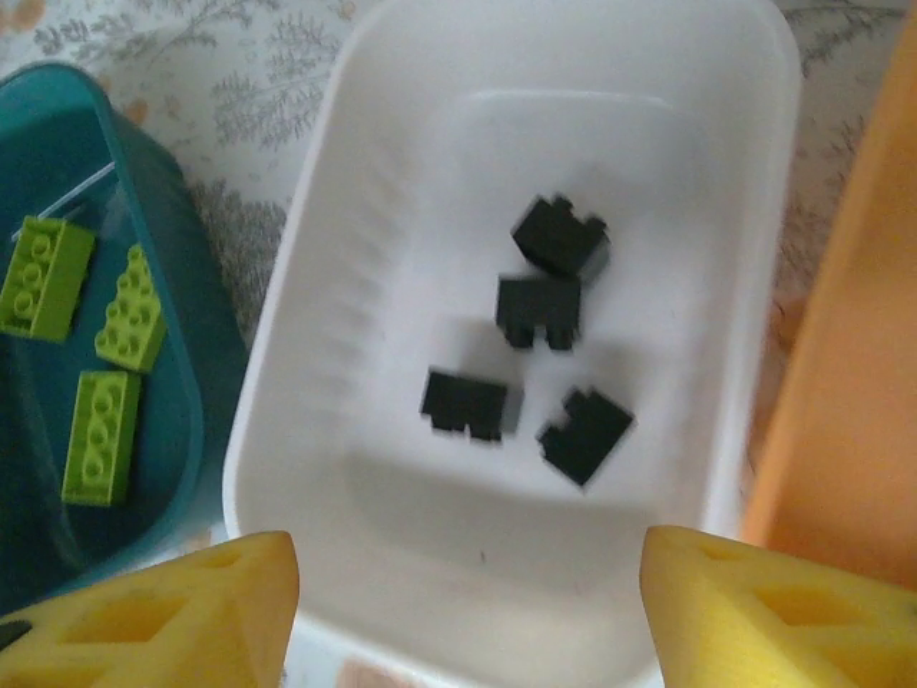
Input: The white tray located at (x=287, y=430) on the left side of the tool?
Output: Yes.
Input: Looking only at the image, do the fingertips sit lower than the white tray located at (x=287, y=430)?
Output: Yes.
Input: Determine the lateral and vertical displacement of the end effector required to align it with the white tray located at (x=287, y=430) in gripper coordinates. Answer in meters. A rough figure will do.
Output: Left 0.07 meters, down 0.05 meters.
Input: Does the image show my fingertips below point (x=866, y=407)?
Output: Yes.
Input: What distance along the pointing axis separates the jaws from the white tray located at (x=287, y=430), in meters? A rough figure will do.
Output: Around 0.12 meters.
